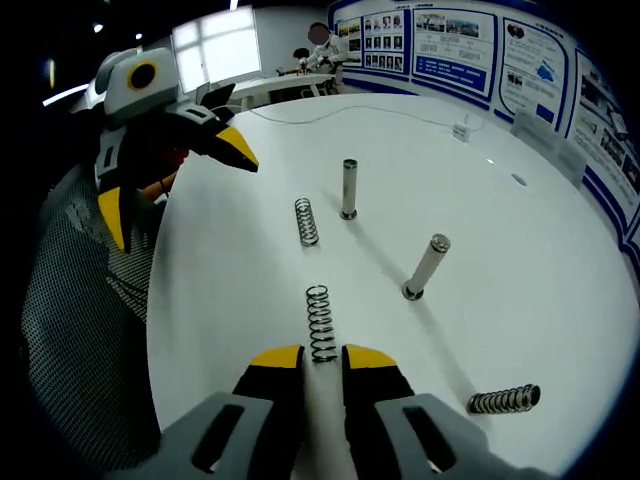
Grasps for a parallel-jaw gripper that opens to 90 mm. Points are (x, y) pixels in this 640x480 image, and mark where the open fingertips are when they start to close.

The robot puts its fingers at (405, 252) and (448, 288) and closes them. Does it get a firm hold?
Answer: Yes

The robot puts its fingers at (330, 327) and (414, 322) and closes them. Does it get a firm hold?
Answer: No

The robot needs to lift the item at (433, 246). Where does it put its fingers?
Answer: [[404, 257], [446, 284]]

